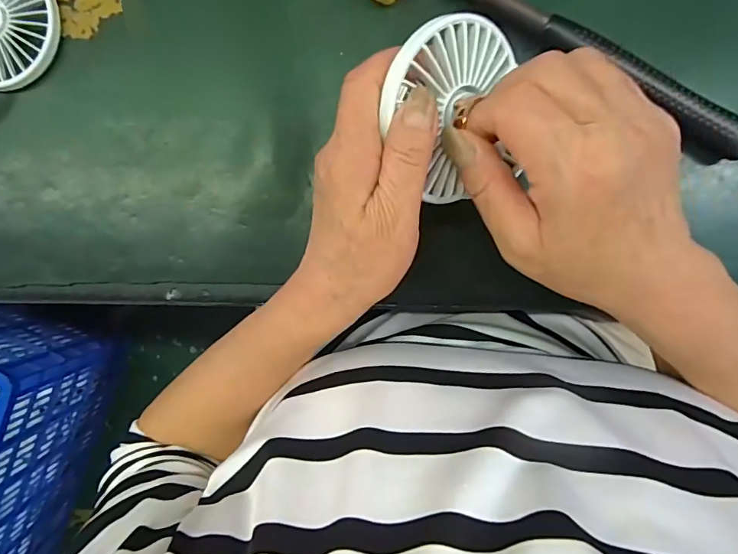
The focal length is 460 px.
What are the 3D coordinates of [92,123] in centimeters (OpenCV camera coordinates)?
(-19.8, -10.9, 30.1)

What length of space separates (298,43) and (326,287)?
0.168 metres

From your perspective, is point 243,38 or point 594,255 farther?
point 243,38

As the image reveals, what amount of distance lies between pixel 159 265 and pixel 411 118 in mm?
205

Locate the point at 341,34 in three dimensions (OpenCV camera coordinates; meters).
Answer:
(-0.020, -0.157, 0.295)

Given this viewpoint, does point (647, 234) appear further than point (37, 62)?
No

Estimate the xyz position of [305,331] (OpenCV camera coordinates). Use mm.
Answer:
(-34, 28, 236)

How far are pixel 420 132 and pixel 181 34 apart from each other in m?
0.199

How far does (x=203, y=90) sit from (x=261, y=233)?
0.341 ft

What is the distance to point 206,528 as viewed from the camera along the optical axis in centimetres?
19.7

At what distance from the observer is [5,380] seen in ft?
2.091

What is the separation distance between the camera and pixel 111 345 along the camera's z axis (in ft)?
3.237

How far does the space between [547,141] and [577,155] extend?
0.012 m

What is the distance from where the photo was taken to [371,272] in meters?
0.216

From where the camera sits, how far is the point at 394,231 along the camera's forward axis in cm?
20.6

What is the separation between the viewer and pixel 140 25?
293 mm

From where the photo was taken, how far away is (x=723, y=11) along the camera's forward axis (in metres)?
0.298

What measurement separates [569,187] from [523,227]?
0.094ft

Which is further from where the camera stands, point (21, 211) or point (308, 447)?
point (21, 211)

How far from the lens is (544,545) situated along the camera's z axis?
168mm

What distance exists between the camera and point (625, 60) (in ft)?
0.932
